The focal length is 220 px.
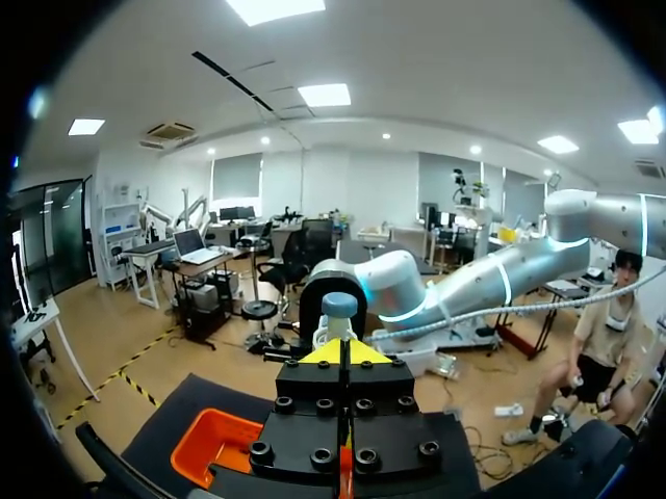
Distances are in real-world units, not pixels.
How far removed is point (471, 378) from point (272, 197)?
518.8cm

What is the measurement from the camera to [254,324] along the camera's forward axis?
2062 millimetres

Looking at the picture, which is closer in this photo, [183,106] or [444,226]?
[183,106]

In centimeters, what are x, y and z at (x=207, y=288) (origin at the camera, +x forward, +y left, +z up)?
(208.5, 149.3, -31.6)

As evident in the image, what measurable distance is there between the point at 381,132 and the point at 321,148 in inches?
65.10

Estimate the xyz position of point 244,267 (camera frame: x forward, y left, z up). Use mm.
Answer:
(3759, 1822, -146)

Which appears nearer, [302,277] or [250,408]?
[250,408]

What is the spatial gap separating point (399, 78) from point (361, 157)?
2.89m

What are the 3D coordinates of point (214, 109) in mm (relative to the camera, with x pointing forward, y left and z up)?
(2165, 1805, 2108)

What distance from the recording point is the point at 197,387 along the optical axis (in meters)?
0.40

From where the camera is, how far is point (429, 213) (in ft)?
14.58

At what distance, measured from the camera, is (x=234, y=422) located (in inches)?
10.72

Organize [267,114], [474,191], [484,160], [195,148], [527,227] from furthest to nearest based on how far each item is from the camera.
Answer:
1. [484,160]
2. [527,227]
3. [195,148]
4. [267,114]
5. [474,191]

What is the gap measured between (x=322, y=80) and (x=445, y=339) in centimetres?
293.0

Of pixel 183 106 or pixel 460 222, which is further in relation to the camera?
pixel 460 222

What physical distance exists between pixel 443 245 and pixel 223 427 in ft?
13.96

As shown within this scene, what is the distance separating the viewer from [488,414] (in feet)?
3.09

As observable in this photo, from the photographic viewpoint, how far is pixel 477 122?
234.6 centimetres

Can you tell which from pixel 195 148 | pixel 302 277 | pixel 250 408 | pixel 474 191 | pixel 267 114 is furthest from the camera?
pixel 195 148

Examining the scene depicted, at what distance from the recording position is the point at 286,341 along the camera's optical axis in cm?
186.3

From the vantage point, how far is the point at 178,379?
3.663 ft

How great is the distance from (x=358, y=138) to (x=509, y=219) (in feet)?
13.77

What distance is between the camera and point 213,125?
8.896 feet
